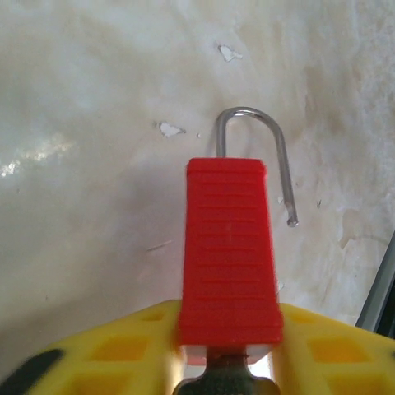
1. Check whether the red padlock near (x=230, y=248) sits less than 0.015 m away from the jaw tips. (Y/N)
N
